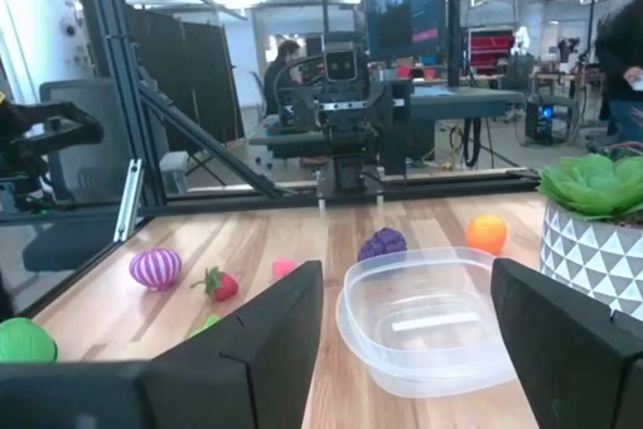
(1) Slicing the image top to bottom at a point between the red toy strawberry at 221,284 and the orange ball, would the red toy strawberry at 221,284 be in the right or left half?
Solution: left
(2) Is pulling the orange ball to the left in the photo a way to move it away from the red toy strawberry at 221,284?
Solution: no
